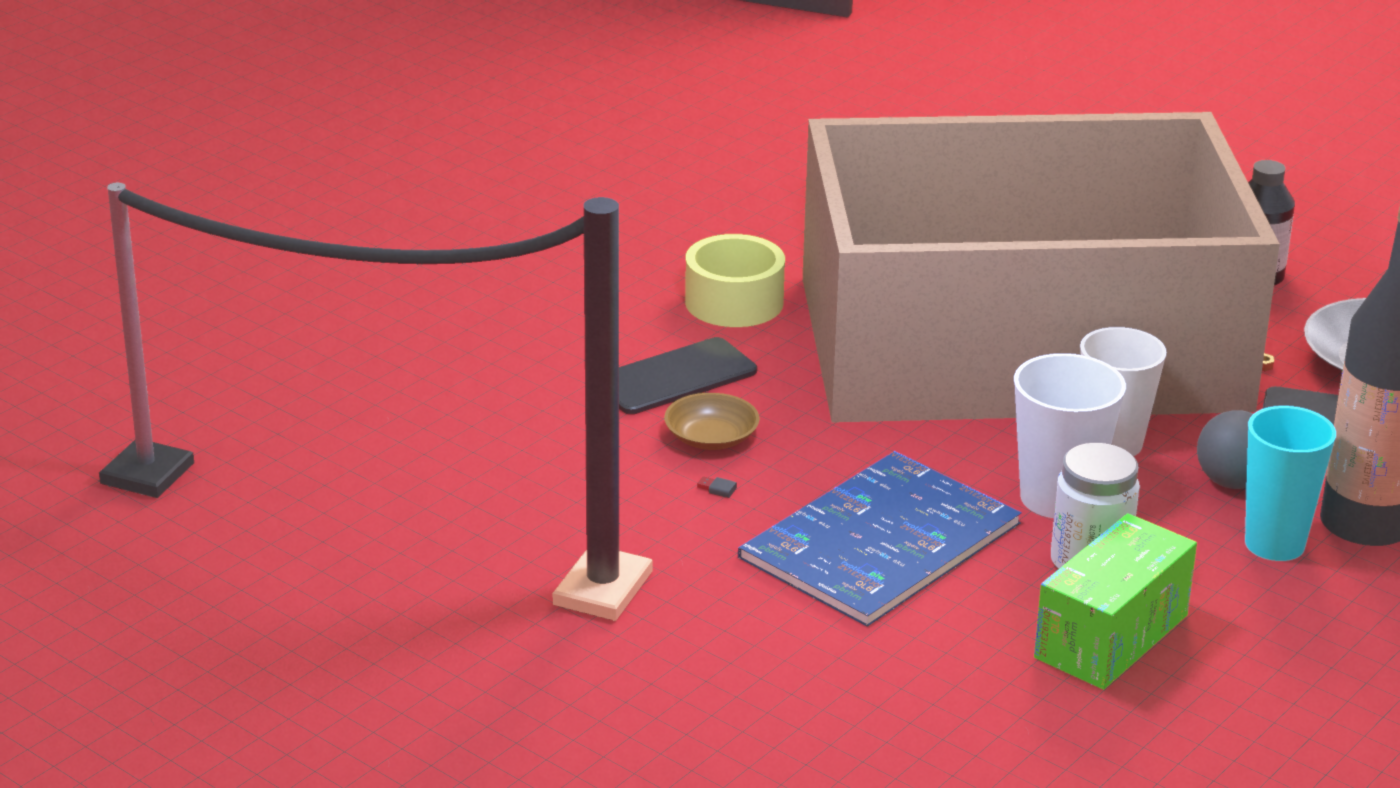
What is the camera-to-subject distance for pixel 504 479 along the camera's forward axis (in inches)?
92.12

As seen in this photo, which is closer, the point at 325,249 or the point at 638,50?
the point at 325,249

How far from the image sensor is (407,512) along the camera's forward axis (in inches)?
90.36

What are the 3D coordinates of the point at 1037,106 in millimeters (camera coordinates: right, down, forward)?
(366, -312, 2980)

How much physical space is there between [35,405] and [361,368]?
28.9 cm

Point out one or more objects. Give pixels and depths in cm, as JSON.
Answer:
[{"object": "ball", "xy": [1225, 449], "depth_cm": 230.5}]

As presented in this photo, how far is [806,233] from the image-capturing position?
2598mm

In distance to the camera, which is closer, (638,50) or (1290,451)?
(1290,451)

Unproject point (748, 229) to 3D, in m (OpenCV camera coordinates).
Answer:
(0.048, -0.163, 2.730)

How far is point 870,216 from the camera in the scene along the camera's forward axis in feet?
8.530

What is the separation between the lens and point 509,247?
207.0 centimetres

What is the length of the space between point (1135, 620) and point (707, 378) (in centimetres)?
52.5

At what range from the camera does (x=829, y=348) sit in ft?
7.967

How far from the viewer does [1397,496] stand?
224.9cm

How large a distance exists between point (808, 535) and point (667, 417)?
0.666ft

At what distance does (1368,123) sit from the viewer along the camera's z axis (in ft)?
9.697

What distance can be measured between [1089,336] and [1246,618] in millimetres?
310

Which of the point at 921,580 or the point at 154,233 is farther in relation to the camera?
the point at 154,233
